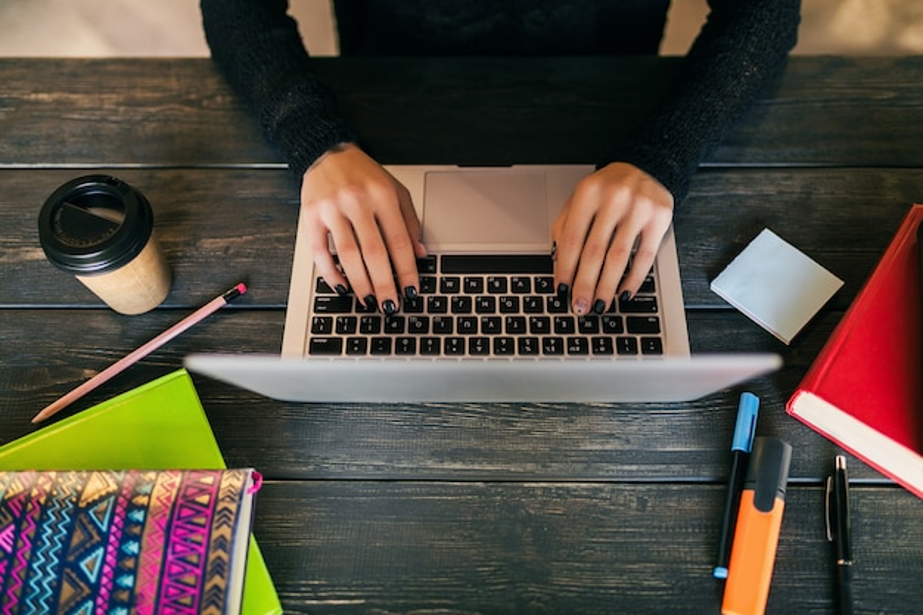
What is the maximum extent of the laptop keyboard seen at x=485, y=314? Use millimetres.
267 millimeters
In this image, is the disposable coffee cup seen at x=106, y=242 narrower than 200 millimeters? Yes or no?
yes
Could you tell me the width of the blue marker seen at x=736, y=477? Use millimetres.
10 millimeters
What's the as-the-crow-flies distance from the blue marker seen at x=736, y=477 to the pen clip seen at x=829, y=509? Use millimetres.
68 millimeters
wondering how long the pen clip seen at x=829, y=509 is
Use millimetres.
46 millimeters
